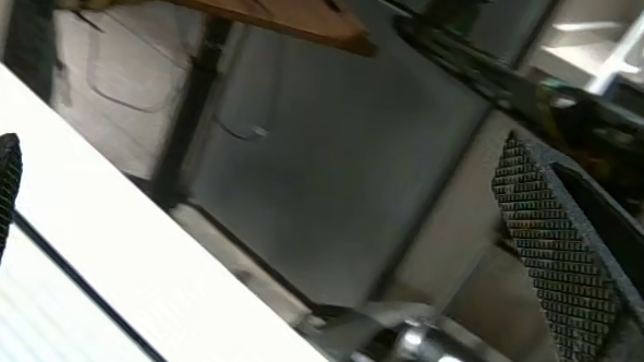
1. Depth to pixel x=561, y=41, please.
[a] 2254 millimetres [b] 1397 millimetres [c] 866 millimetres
[b]
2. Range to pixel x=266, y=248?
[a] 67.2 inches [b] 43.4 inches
[a]
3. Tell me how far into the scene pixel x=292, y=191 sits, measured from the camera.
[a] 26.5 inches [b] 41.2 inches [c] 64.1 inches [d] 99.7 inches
[c]
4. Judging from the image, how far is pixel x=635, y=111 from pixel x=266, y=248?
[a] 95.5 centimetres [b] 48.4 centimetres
[a]
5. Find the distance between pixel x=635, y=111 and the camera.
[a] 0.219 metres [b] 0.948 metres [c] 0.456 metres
[b]
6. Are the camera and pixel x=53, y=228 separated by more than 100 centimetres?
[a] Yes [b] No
[b]
